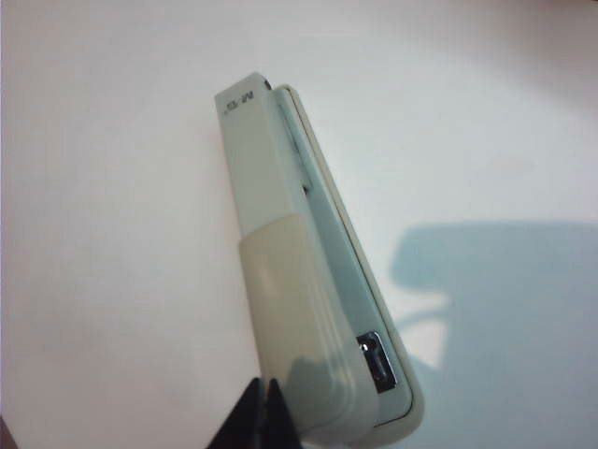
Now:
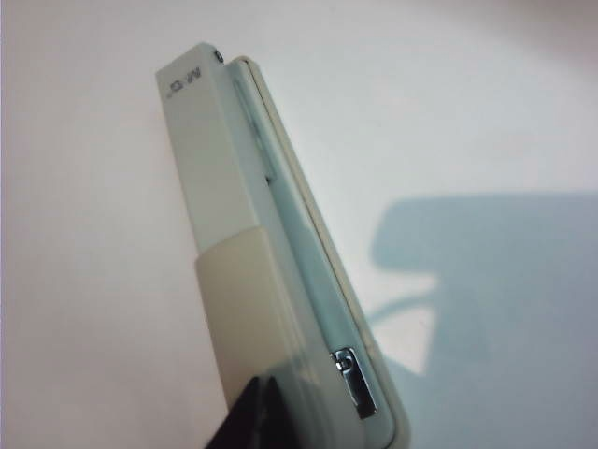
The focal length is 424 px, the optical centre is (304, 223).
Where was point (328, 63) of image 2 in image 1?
[359, 91]
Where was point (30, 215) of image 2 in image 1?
[85, 215]
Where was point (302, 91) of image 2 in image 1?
[336, 114]
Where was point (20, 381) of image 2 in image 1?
[68, 363]
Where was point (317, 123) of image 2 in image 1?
[348, 142]
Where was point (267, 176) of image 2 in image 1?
[305, 186]
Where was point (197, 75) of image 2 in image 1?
[250, 97]
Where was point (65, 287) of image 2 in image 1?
[116, 279]
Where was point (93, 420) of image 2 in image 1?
[138, 397]
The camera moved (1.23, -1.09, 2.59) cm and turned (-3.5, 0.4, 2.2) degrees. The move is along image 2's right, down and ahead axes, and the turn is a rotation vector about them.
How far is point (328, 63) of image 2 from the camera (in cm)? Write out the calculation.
Same point in image 1: (359, 91)
Lens distortion: small
With the camera's turn undone = (359, 91) rotated by (3.5, -0.4, -2.2) degrees = (351, 60)
Parallax in x = 351 - 328 = 23 px
Pixels from centre = 351 - 304 = 47 px
Depth = (focal length · move right - pixels from centre · move ahead) / parallax = (424 · 1.23 - 47 · 2.59) / 23 = (521.52 - 121.73) / 23 = 399.79 / 23 = 17.4 cm
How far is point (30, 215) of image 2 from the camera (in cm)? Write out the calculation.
Same point in image 1: (85, 215)
Lens distortion: small
With the camera's turn undone = (85, 215) rotated by (3.5, -0.4, -2.2) degrees = (80, 197)
Parallax in x = 80 - 30 = 50 px
Pixels from centre = 80 - 304 = -224 px
Depth = (focal length · move right - pixels from centre · move ahead) / parallax = (424 · 1.23 - (-224) · 2.59) / 50 = (521.52 - (-580.16)) / 50 = 1101.68 / 50 = 22.0 cm
